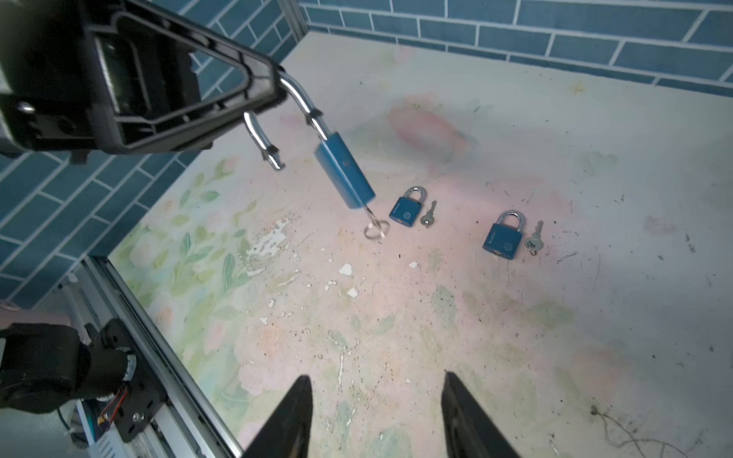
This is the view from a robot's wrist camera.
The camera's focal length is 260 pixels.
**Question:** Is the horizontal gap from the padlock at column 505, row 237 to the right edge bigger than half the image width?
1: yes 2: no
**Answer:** 2

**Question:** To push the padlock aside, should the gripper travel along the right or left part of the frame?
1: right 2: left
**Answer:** 1

